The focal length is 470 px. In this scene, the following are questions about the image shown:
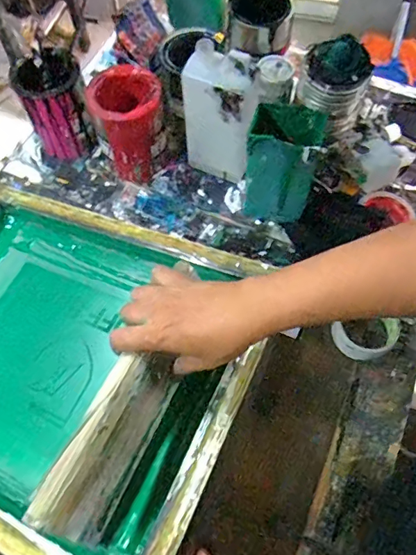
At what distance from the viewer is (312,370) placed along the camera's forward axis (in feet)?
2.146

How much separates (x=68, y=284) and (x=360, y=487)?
482mm

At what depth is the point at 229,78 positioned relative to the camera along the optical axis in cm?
60.5

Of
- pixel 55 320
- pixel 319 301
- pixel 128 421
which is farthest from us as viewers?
pixel 55 320

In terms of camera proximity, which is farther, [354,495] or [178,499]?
[354,495]

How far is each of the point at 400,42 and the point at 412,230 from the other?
192.2 cm

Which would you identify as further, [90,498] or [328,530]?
[328,530]

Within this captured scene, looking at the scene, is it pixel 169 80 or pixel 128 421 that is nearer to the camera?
pixel 128 421

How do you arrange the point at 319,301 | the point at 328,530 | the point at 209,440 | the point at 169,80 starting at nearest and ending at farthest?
1. the point at 319,301
2. the point at 209,440
3. the point at 328,530
4. the point at 169,80

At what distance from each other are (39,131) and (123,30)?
0.219 meters

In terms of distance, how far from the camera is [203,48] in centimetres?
60.8

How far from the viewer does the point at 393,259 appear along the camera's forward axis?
14.79 inches

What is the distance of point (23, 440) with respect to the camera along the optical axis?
585 millimetres

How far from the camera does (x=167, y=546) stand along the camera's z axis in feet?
1.490

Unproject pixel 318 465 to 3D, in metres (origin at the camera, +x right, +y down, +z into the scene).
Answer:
(0.144, 0.246, 0.613)

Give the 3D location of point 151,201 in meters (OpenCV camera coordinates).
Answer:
(-0.094, -0.128, 0.776)

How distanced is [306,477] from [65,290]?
1.384 feet

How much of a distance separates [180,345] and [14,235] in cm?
43.8

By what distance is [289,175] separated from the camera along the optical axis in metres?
0.638

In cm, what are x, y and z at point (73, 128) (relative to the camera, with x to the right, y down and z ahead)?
(-23.1, -25.6, 79.4)

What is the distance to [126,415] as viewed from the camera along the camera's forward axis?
17.68 inches

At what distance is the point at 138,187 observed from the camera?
785 mm

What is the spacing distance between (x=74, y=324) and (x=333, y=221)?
0.415m
